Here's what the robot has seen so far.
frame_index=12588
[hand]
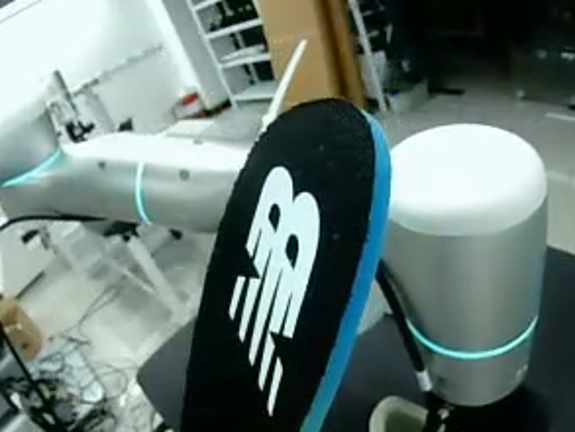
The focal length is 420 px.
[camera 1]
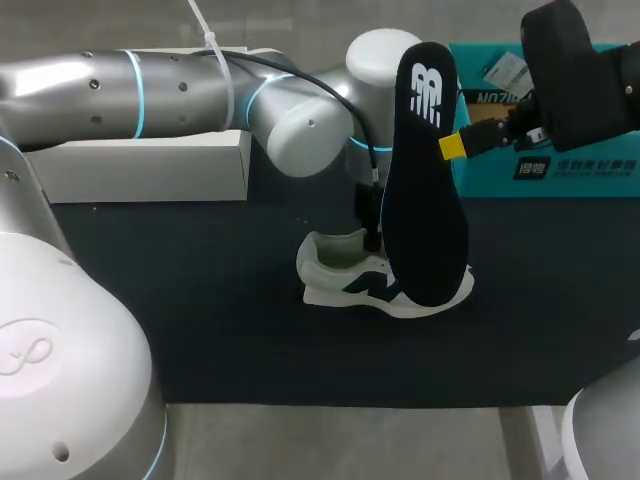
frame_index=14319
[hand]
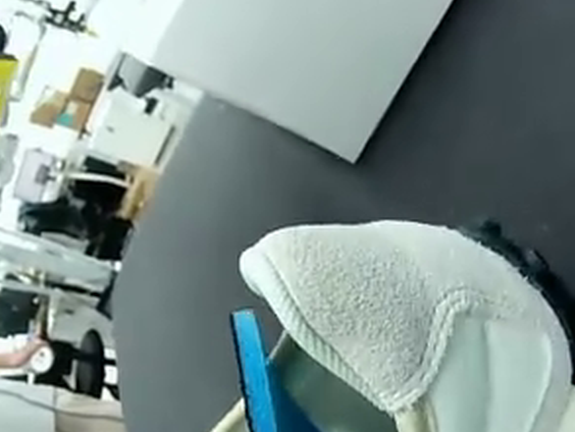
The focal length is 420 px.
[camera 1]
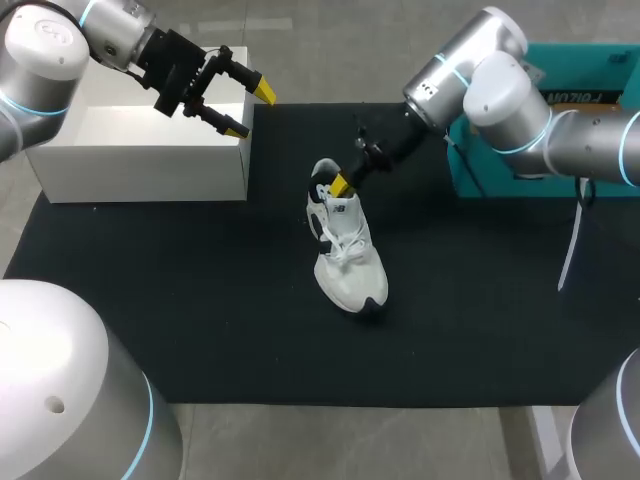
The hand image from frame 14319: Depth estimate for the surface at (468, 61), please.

0.22 m

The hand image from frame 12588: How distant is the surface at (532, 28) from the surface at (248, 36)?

3.24 m

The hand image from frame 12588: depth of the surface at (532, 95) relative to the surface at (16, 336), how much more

0.91 m

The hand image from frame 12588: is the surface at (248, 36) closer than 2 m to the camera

no

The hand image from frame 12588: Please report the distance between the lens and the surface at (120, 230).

1.56 m

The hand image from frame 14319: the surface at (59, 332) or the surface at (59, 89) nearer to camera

the surface at (59, 332)

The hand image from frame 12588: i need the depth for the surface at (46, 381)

1.89 m

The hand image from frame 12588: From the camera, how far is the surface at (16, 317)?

2.38 m

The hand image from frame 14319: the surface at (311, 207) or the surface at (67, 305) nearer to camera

the surface at (311, 207)

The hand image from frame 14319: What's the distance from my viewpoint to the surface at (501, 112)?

0.19 m

